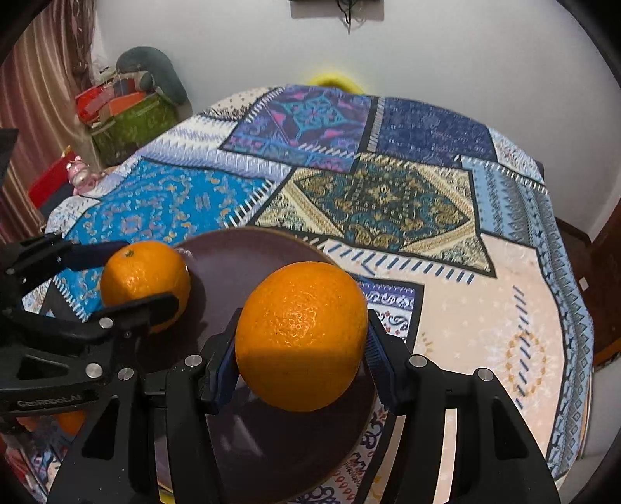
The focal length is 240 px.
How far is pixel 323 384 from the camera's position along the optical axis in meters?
0.07

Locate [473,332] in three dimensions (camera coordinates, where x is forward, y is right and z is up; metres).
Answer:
(0.138, 0.125, -0.055)

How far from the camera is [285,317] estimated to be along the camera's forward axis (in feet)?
0.26

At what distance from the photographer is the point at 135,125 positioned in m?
0.94

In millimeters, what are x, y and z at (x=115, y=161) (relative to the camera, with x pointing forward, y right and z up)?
(1039, -1144, 583)

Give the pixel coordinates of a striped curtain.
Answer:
[43, 97]

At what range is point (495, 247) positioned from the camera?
197mm

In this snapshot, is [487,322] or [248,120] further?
[248,120]

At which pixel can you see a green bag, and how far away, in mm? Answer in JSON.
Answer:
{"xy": [132, 124], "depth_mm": 920}

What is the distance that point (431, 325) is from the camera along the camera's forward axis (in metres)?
0.15

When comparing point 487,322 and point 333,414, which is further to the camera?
point 487,322

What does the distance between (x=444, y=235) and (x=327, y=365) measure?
0.20 m

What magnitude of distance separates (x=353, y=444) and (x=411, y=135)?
386mm

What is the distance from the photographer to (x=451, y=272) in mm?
172

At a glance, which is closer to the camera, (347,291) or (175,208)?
(347,291)

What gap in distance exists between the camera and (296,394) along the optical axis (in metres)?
0.07

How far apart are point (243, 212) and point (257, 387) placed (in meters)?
0.20

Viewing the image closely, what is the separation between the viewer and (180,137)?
33.3cm

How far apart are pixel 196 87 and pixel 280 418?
1.56 m
